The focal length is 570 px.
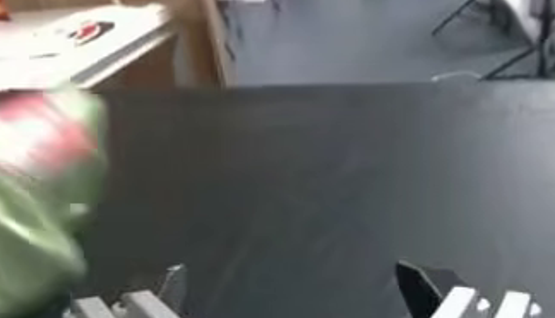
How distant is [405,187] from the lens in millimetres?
451

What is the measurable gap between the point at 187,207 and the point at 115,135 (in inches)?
8.05

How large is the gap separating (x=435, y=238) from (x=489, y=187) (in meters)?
0.076

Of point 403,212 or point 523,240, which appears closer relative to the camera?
point 523,240

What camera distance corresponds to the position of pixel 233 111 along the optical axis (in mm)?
638

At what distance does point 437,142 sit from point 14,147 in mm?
347

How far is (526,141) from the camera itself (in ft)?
1.582

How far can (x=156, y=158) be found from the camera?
1.847 feet

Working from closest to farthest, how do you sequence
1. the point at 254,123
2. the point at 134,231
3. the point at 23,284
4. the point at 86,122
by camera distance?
the point at 23,284 → the point at 86,122 → the point at 134,231 → the point at 254,123

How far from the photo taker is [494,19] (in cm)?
331.1

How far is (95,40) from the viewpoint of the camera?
3.460ft

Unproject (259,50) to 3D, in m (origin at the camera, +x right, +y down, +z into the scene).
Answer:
(-0.118, -0.702, 3.617)

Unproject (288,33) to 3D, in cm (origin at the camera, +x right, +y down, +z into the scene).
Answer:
(7.4, -86.3, 384.4)

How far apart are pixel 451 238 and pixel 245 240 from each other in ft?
0.479

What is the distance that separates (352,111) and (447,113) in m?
0.097

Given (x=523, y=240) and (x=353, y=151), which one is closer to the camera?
(x=523, y=240)

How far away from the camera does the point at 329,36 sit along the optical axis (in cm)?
365.0

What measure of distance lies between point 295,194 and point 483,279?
0.169 m

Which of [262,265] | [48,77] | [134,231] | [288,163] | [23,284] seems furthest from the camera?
[48,77]

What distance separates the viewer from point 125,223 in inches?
18.43

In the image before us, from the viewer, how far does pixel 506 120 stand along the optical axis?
0.518 meters

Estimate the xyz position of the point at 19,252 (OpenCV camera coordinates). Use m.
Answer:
(-0.139, 0.050, 0.300)

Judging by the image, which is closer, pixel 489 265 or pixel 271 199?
pixel 489 265
